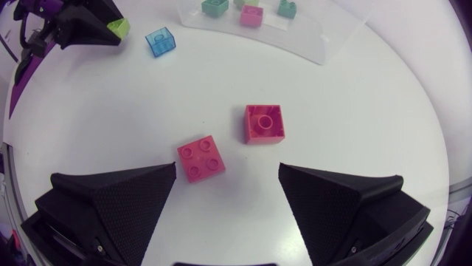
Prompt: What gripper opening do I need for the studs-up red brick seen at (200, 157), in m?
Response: 0.032 meters

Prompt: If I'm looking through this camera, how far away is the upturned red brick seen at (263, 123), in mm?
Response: 150 millimeters

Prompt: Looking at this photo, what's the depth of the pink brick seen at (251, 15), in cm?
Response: 17.3 centimeters

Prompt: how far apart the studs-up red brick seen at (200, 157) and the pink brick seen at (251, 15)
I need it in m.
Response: 0.172 meters

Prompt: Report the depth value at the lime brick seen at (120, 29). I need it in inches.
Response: 6.0 inches

